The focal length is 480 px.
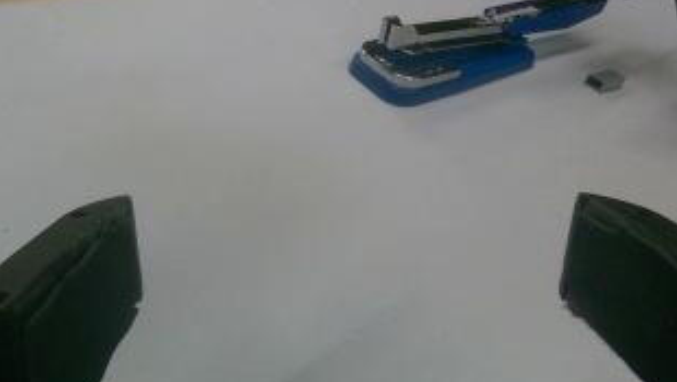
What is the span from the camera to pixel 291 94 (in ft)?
0.910

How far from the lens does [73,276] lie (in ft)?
0.215

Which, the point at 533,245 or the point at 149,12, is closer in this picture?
the point at 533,245

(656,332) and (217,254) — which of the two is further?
(217,254)

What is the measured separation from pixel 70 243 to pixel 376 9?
14.37 inches

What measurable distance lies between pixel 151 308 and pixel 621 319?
0.461 ft

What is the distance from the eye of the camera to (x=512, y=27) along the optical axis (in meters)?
0.326

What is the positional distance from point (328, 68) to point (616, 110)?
18.7cm

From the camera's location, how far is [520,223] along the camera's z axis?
0.224 m

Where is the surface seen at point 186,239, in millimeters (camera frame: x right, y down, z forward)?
(-62, 20, 189)

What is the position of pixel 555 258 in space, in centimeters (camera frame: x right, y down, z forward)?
(9.3, 2.9, 21.1)

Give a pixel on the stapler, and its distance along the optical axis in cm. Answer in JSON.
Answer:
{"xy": [472, 42], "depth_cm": 31.0}

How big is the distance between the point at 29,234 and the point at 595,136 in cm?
29.9

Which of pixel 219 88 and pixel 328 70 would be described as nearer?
pixel 219 88

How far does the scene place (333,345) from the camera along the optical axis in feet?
0.540

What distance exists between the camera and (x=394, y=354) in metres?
0.166

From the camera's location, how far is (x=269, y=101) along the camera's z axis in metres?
0.269

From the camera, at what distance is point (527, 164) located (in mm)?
258
